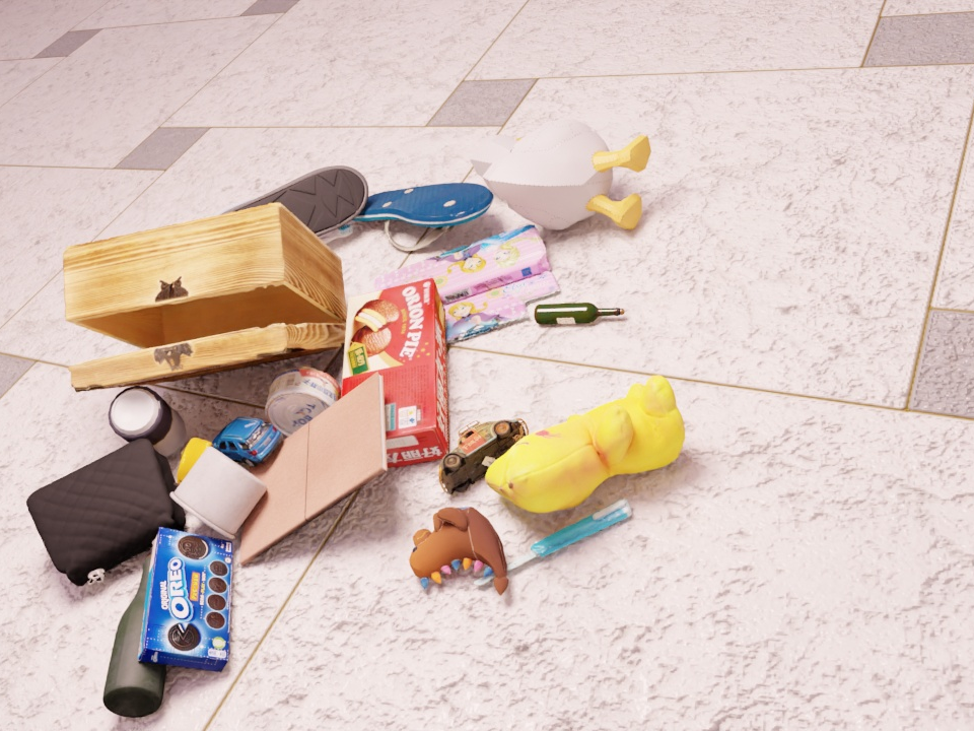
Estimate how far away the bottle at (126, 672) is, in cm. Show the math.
Endpoints: (149, 558), (119, 715)
True span ≈ 16.2 cm
Span in pixels = √((149 − 119)² + (715 − 558)²) = 160 px
Focal length ≈ 930 px
Depth = focal length × true span / span in pixels = 930 × 16.2 / 160 = 94.2 cm
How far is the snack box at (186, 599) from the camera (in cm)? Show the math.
Endpoints: (198, 534), (183, 667)
True span ≈ 13.4 cm
Span in pixels = √((198 − 183)² + (667 − 534)²) = 134 px
Depth = focal length × true span / span in pixels = 930 × 13.4 / 134 = 93.0 cm
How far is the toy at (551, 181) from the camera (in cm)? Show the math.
Endpoints: (472, 163), (647, 163)
True span ≈ 23.3 cm
Span in pixels = 647 − 472 = 175 px
Depth = focal length × true span / span in pixels = 930 × 23.3 / 175 = 123.8 cm
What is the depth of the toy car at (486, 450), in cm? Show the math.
Endpoints: (446, 492), (519, 419)
True span ≈ 10.9 cm
Span in pixels = √((519 − 446)² + (492 − 419)²) = 103 px
Depth = focal length × true span / span in pixels = 930 × 10.9 / 103 = 98.4 cm
